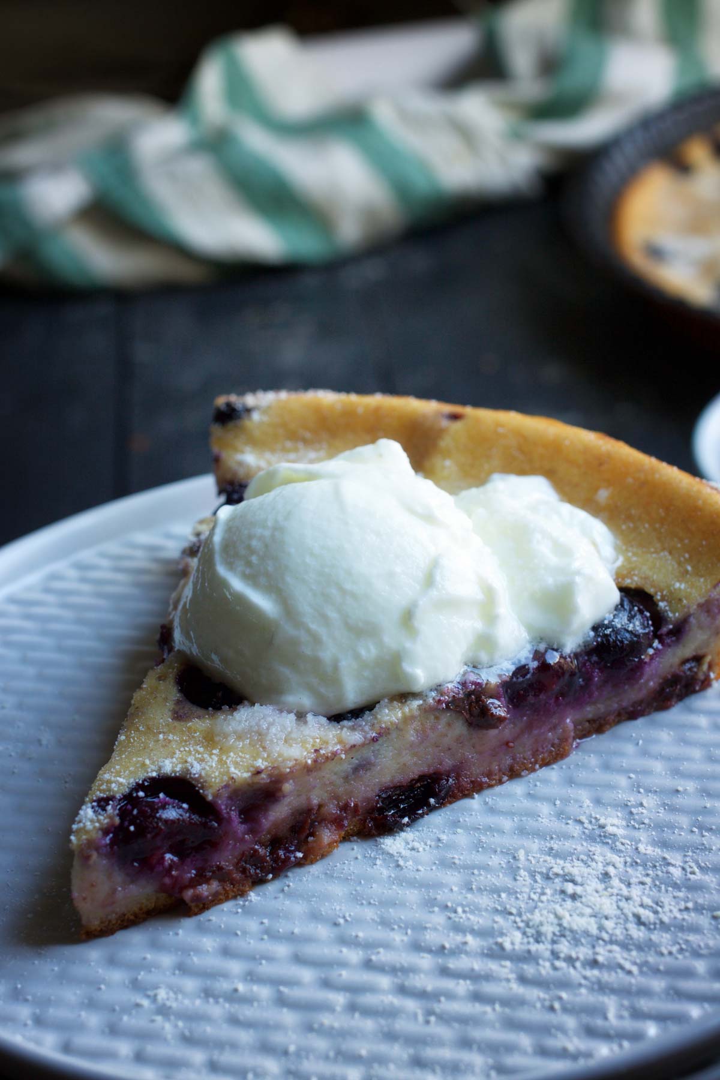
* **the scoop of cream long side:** 6.2cm
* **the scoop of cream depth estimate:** 23.6cm
